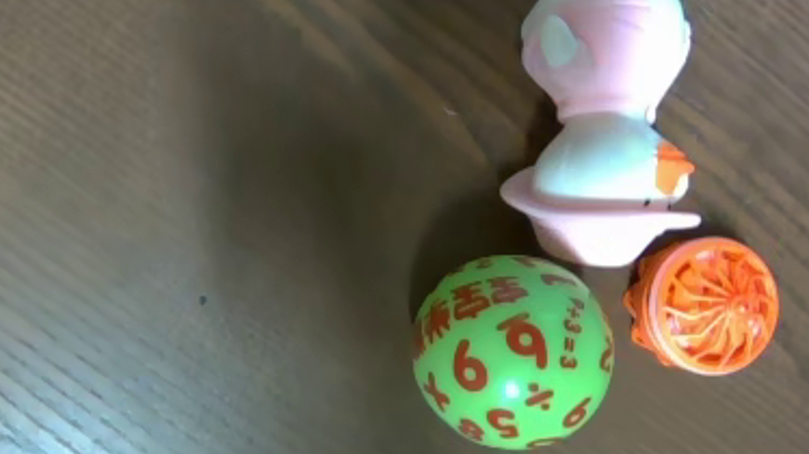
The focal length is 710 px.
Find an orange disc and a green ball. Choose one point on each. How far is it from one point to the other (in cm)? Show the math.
Orange disc: pixel (704, 292), depth ≈ 26.1 cm
Green ball: pixel (511, 331), depth ≈ 21.1 cm
Gap across the image ≈ 8.8 cm
Depth gap = 26.1 - 21.1 = 5.0 cm
Distance = sqrt(gap across the image^2 + depth gap^2) = sqrt(8.8^2 + 5.0^2) = 10.1 cm
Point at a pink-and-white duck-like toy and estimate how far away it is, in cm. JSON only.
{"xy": [608, 33], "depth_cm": 23.4}
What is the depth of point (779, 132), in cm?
29.2
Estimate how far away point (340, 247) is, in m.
0.269
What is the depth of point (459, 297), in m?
0.224
